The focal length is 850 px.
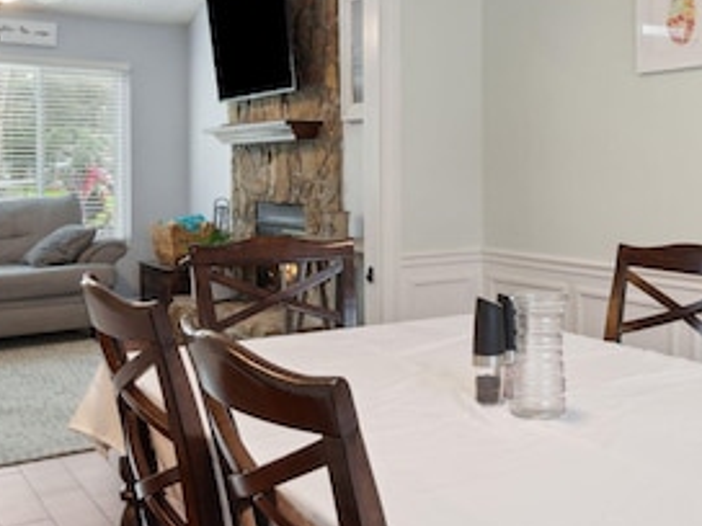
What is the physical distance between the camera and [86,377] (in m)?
5.38

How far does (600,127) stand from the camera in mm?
3251

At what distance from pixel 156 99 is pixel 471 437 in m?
6.97

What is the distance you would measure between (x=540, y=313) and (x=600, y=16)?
84.9 inches

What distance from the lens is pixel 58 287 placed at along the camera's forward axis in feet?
21.1

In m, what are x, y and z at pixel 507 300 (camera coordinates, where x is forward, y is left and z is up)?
(1.61, -0.30, -0.07)

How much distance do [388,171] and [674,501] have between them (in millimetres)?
2803

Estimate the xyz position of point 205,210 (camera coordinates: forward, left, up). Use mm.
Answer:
(7590, 1175, 469)

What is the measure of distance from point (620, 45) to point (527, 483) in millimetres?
2412

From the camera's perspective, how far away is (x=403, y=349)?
2.06m

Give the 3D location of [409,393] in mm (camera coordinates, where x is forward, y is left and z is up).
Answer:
(1671, -119, -248)

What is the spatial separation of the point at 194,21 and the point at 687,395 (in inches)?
271

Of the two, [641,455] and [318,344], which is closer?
[641,455]

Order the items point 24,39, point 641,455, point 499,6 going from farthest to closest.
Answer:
point 24,39 → point 499,6 → point 641,455

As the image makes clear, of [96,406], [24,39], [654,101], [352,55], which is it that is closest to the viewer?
[96,406]

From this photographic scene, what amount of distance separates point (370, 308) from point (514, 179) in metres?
0.87

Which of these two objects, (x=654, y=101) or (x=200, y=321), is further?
(x=654, y=101)

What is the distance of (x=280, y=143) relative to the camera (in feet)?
18.8

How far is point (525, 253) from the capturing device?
3.70 m

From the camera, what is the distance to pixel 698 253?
2024 mm

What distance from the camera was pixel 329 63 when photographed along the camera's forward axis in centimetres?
506

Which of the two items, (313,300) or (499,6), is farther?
(313,300)

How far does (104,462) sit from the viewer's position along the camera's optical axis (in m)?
3.87
